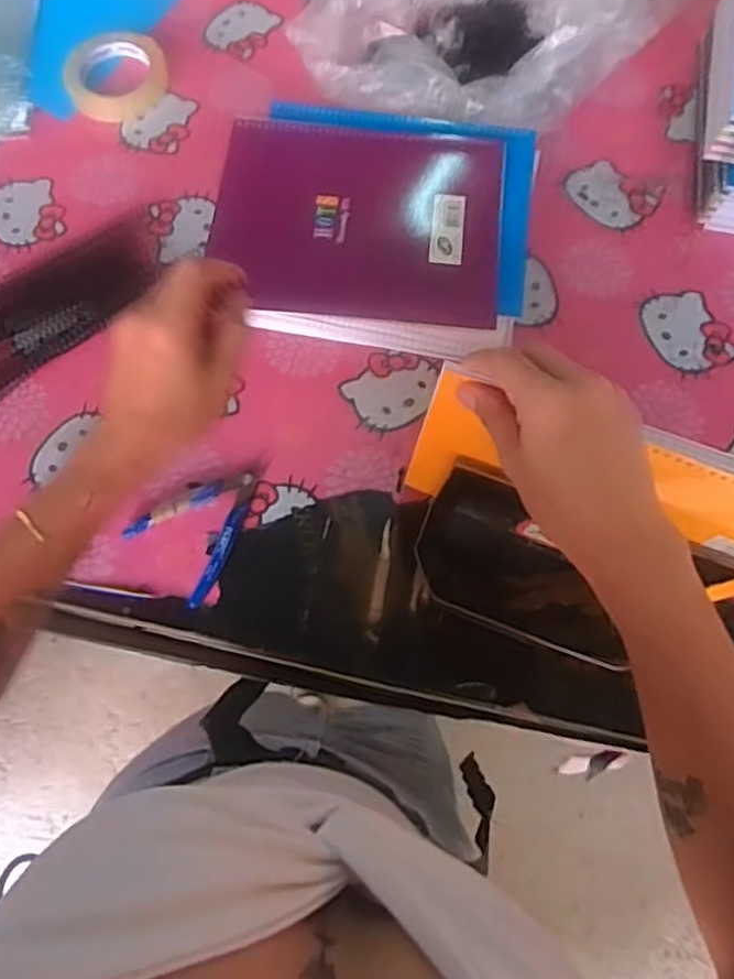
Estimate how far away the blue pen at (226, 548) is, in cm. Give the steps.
Edge pixels: (243, 473), (201, 607)
True size across the view ≈ 11.3 cm
Size in the image = √((243 - 201)² + (607 - 473)²) = 140 px
Focal length ≈ 730 px
Depth = focal length · true size / size in the image = 730 · 11.3 / 140 = 58.9 cm
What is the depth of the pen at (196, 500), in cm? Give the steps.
Edge pixels: (125, 526), (259, 475)
True size across the view ≈ 11.7 cm
Size in the image = √((259 - 125)² + (526 - 475)²) = 143 px
Depth = focal length · true size / size in the image = 730 · 11.7 / 143 = 59.7 cm
